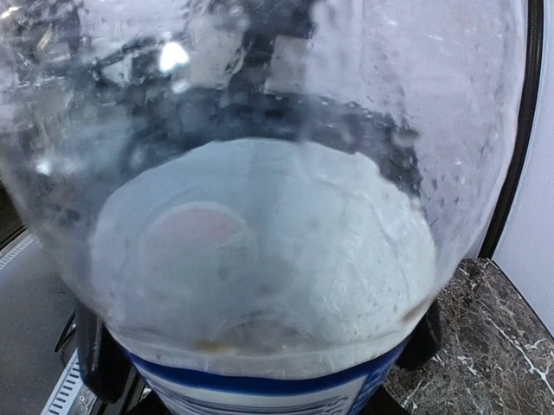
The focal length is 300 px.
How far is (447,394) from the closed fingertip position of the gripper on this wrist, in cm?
5.9

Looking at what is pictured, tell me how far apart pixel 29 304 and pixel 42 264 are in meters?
0.13

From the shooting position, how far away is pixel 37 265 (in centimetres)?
51.0

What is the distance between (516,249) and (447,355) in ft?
1.23

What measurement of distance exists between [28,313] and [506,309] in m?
0.90

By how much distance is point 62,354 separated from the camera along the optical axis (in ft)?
1.10

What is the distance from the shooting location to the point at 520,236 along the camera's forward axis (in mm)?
521

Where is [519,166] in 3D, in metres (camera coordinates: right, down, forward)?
(0.592, -0.099, 0.521)

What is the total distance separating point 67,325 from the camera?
386mm

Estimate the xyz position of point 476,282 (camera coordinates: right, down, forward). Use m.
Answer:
(0.447, 0.159, 0.518)

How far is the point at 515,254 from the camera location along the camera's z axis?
53.3 centimetres

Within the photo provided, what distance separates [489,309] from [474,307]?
35mm

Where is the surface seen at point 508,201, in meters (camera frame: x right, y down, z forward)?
(0.585, -0.016, 0.561)

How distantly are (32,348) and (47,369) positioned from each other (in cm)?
5.5

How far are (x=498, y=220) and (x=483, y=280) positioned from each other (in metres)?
0.18

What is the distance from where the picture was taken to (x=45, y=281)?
47.2 cm

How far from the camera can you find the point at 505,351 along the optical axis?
347 mm

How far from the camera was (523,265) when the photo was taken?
500 millimetres

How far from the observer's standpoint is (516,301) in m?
0.45
